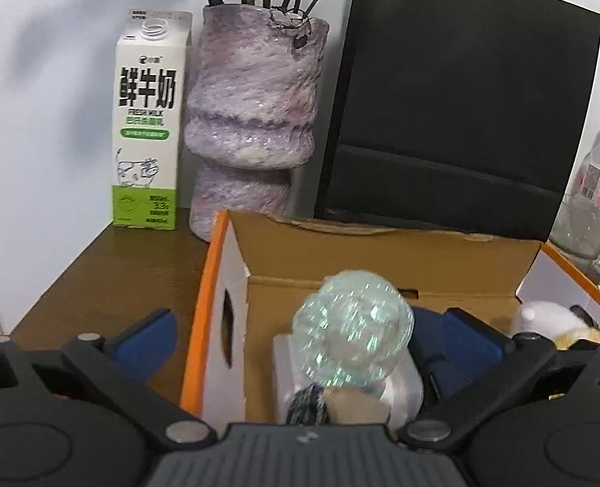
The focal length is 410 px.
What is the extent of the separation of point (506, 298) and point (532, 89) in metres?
0.223

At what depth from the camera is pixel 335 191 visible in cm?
39.0

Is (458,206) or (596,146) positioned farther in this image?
(596,146)

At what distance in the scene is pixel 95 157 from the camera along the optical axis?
1.662 ft

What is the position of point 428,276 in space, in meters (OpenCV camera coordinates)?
(0.125, 0.033, 0.388)

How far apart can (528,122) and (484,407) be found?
1.235 ft

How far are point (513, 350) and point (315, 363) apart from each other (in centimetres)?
11.9

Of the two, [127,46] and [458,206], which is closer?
[127,46]

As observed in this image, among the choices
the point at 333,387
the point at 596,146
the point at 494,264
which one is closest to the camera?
the point at 333,387

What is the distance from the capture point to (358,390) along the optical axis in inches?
7.84

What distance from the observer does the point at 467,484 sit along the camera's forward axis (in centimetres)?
4.9

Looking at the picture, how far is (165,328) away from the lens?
0.129 metres

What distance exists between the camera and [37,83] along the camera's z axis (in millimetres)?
461

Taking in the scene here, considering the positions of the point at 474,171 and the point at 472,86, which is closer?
the point at 472,86

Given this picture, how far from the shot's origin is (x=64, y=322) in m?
0.282

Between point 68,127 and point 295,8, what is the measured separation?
14.38 inches

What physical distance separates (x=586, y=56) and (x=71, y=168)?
25.78 inches

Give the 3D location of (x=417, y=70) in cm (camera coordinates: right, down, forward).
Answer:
(10.9, -15.8, 34.4)

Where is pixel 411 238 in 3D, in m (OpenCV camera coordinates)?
(0.101, -0.004, 0.366)

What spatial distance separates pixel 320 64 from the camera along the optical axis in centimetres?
37.0

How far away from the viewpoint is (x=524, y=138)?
1.180 feet

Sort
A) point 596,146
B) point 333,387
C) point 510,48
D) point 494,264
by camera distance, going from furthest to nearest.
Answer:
1. point 596,146
2. point 494,264
3. point 510,48
4. point 333,387

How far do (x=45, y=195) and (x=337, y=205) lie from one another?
1.469 feet
